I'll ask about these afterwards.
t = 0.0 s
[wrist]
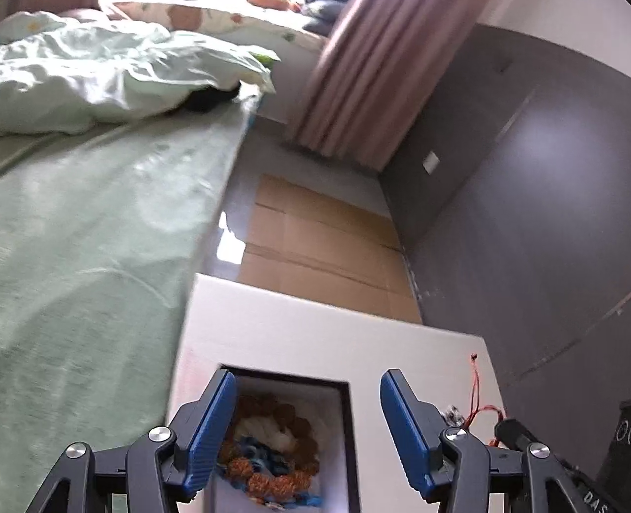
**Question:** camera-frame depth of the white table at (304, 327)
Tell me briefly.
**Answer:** Roughly 31.1 cm.

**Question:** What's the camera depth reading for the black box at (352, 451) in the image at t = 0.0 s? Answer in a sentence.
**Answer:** The black box at (352, 451) in the image at t = 0.0 s sits about 18.7 cm away.

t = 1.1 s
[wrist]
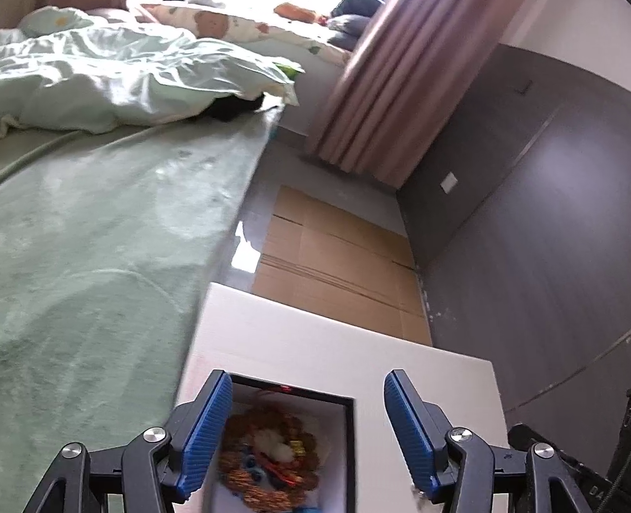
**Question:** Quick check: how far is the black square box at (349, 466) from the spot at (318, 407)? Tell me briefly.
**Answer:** roughly 5.4 cm

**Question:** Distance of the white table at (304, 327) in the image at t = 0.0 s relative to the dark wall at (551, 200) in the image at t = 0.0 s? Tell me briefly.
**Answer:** Best guess: 81.5 cm.

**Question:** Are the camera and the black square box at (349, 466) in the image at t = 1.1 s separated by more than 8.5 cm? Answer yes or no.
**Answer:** yes

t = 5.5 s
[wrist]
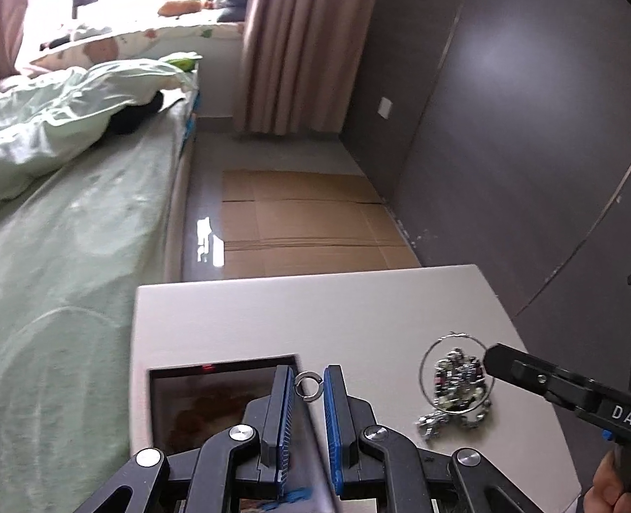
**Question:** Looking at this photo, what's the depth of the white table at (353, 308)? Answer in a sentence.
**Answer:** It's 30.7 cm away.

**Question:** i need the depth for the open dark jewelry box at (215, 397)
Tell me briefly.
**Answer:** Roughly 19.1 cm from the viewpoint.

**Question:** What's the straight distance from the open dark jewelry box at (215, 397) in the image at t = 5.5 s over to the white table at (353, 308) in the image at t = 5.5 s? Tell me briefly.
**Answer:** 16.7 cm

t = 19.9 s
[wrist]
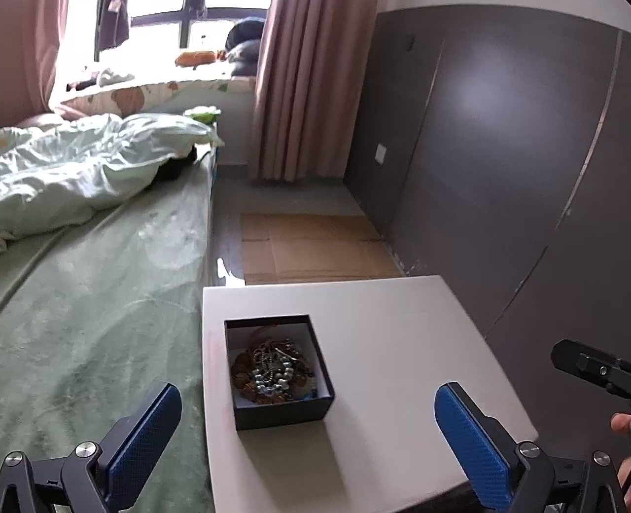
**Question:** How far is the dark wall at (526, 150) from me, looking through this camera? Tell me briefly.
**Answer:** Somewhere near 65.7 cm.

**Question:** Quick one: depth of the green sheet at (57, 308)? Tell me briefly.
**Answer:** 34.6 cm or so.

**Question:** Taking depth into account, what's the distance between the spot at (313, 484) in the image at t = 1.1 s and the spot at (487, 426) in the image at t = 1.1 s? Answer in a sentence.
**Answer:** The distance is about 28.2 cm.

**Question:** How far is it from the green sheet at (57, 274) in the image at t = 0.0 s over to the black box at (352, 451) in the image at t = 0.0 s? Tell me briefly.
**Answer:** Roughly 31.4 cm.

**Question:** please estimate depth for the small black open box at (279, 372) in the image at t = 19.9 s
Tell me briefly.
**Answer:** Roughly 31.1 cm from the viewpoint.

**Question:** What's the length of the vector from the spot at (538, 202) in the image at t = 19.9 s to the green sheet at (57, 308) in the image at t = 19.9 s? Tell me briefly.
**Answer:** Roughly 105.5 cm in a straight line.

